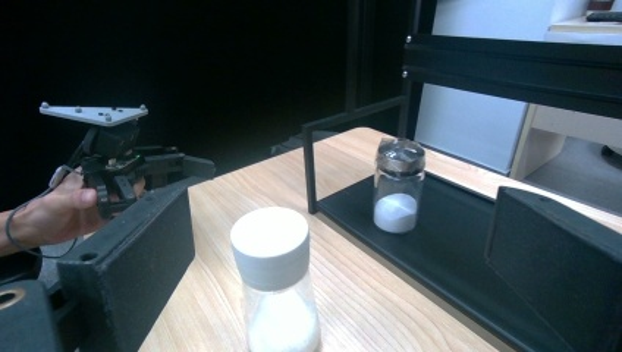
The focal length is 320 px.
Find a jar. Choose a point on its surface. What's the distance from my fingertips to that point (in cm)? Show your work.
Where the fingertips would meet: at (336, 194), depth ≈ 11.2 cm
Jar: at (401, 156), depth ≈ 39.5 cm
Ahead = object depth − fingertip depth = 39.5 − 11.2 = 28.3 cm
Right of the fingertips ≈ 10.3 cm
Down from the fingertips ≈ -3.1 cm
Total distance = √(ahead² + right² + down²) = √(28.3² + 10.3² + (-3.1)²) = 30.3 cm
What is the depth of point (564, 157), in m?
1.978
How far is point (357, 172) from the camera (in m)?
0.633
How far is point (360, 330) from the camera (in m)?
0.324
